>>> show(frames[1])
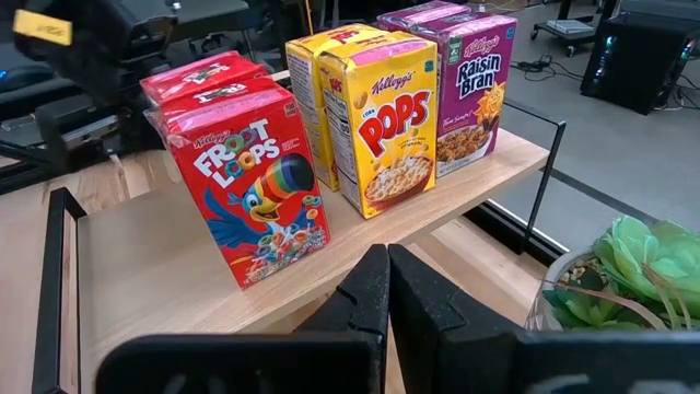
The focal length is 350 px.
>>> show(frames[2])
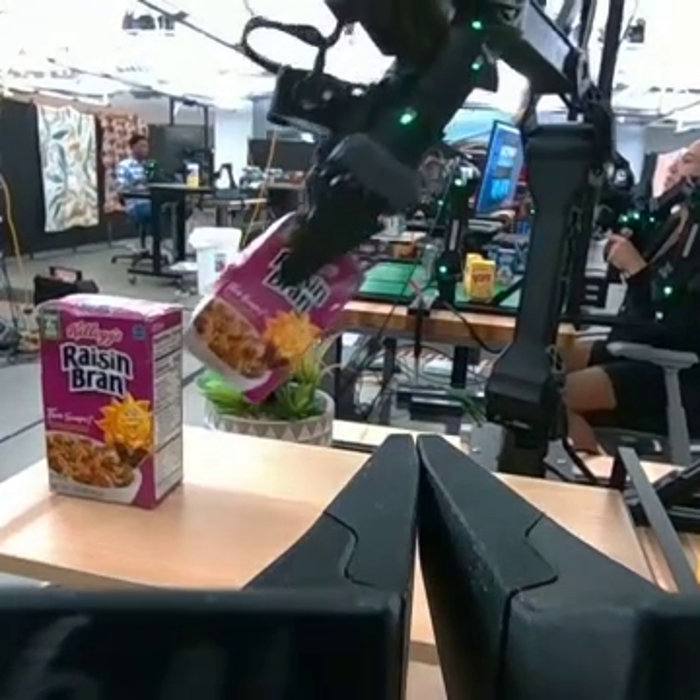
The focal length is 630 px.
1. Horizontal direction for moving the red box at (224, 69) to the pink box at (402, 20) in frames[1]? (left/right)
right
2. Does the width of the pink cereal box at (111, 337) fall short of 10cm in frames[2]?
Yep
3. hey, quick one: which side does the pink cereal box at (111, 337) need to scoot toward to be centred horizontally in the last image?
right
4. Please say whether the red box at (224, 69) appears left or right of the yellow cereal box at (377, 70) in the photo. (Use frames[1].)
left
